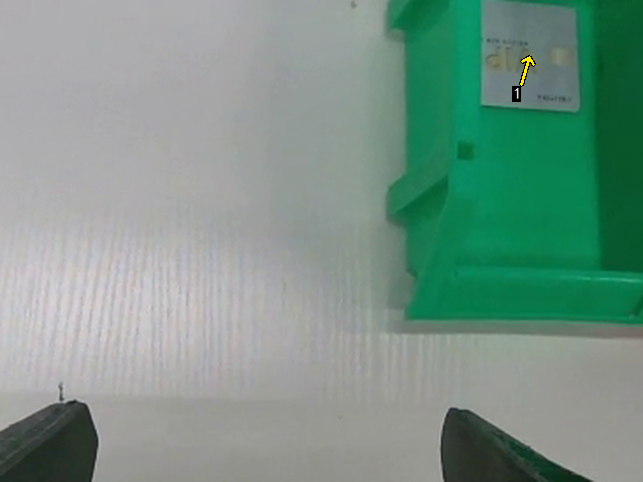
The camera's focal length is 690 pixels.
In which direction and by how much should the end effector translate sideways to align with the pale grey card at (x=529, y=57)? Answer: 4.7 in right.
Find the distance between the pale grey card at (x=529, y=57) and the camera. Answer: 13.1 in.
